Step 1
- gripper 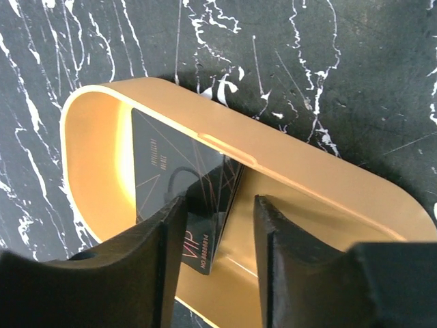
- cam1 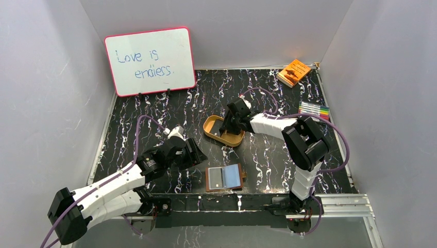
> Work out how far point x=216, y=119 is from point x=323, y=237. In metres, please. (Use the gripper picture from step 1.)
0.076
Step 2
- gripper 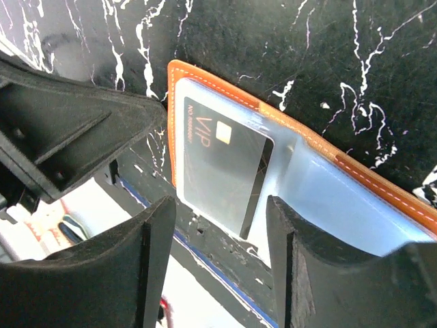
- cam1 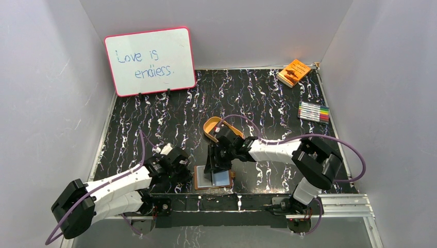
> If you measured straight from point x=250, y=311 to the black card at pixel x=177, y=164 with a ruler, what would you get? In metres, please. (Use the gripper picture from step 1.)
0.090
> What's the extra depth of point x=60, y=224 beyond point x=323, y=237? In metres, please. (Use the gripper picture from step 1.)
0.167
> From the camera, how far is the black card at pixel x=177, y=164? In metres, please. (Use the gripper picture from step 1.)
0.141
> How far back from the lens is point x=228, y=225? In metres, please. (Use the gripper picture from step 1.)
0.172
